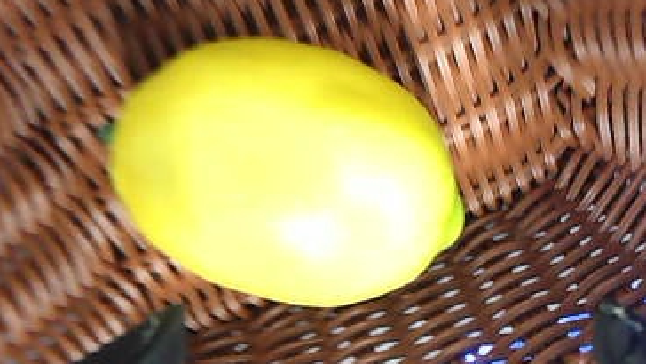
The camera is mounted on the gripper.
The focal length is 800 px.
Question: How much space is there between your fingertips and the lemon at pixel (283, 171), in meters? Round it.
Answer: Approximately 0.05 meters

